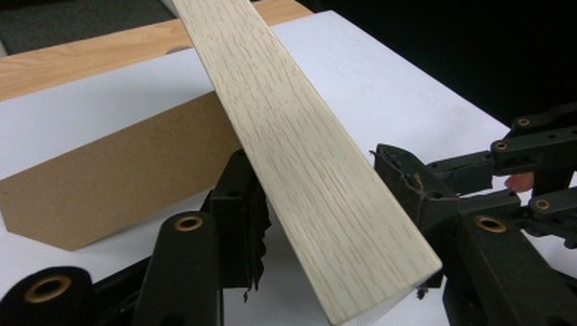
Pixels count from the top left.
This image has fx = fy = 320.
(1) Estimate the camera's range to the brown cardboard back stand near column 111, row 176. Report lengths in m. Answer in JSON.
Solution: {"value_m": 0.201}
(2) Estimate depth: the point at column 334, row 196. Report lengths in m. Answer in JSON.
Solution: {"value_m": 0.072}
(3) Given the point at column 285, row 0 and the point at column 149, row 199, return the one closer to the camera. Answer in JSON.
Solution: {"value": "point at column 149, row 199"}
